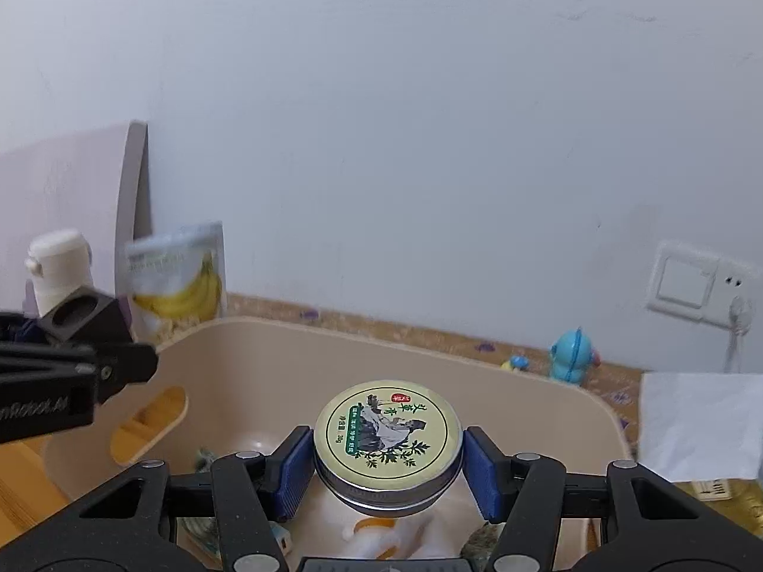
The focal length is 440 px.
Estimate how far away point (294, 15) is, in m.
0.465
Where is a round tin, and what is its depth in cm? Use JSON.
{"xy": [388, 441], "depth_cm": 13.0}
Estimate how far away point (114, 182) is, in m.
0.578
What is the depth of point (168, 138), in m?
0.592
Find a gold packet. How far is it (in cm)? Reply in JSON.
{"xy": [739, 500], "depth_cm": 22.6}
